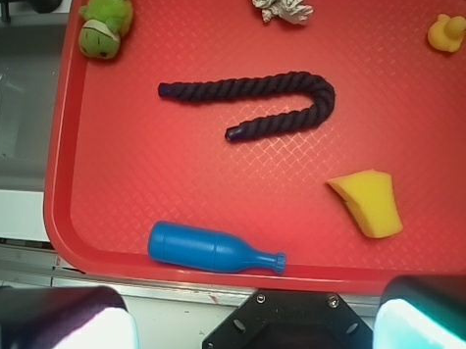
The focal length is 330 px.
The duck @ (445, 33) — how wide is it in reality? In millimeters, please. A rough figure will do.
31 millimeters

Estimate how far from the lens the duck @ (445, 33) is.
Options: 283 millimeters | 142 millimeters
283 millimeters

